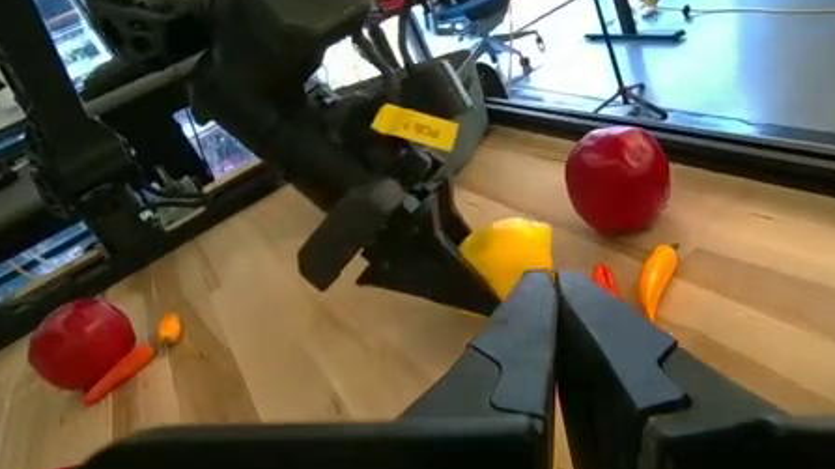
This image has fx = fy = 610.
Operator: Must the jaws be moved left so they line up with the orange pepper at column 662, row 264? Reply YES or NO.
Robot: NO
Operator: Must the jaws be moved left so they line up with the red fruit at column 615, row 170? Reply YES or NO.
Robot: NO
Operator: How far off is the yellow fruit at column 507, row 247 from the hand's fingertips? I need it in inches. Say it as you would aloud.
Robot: Nine inches
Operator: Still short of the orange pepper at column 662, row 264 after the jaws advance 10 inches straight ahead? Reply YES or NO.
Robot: NO
